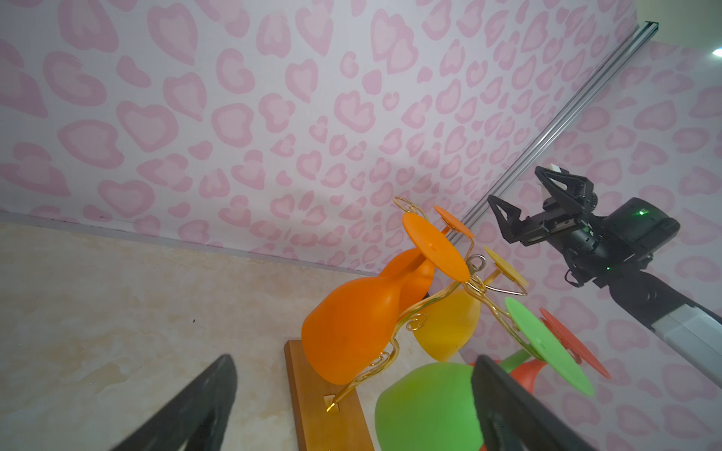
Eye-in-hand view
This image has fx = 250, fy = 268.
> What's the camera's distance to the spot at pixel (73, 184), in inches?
15.4 inches
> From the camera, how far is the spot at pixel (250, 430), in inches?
13.5 inches
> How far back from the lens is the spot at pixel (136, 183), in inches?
16.8 inches
